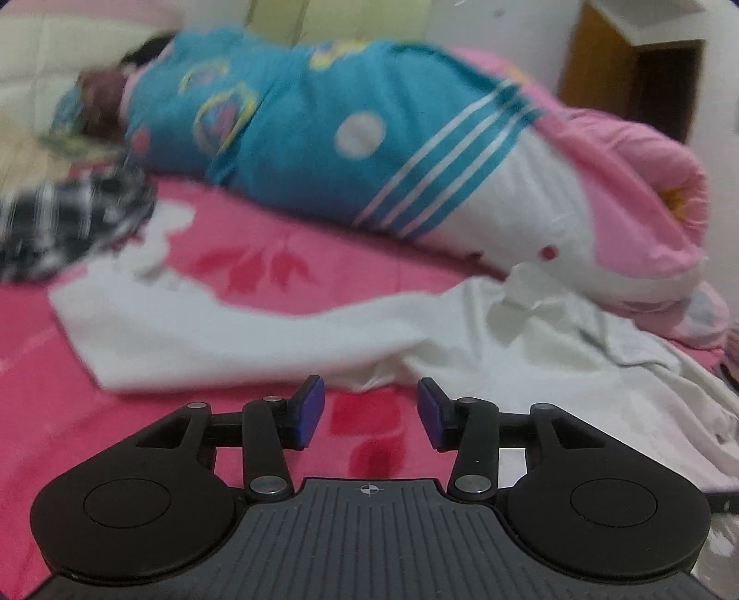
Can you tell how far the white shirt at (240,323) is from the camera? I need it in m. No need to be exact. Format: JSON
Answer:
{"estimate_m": 0.19}
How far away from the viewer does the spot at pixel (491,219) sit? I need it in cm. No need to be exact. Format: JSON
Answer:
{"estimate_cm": 35}
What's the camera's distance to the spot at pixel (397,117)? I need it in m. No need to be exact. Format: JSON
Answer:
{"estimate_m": 0.35}
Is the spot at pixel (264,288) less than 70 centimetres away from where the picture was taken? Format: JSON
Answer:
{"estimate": true}
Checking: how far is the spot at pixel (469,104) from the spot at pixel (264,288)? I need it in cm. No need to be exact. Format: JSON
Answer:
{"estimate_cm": 31}
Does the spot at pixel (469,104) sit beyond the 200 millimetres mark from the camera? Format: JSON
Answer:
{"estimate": true}
